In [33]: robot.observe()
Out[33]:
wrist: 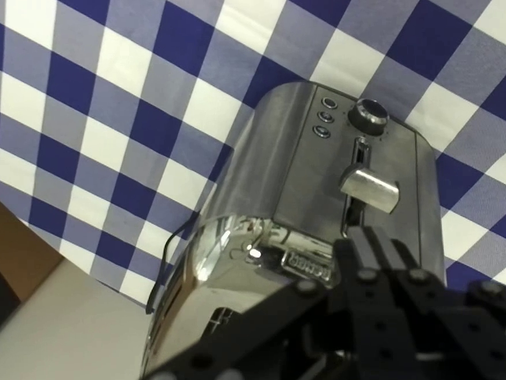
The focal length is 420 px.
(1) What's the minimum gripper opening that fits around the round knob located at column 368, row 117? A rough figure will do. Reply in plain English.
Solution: The real-world width of the round knob located at column 368, row 117 is close to 1 inch.
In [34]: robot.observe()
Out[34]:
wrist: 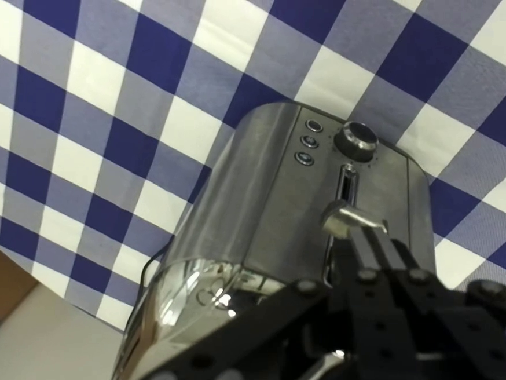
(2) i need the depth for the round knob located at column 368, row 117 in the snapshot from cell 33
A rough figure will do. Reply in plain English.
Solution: The round knob located at column 368, row 117 in the snapshot from cell 33 is at a depth of 11 inches.
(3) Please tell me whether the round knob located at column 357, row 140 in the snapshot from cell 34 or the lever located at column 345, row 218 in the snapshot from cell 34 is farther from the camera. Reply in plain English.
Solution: Comparing how far the round knob located at column 357, row 140 in the snapshot from cell 34 and the lever located at column 345, row 218 in the snapshot from cell 34 are from the camera, the farther is the round knob.
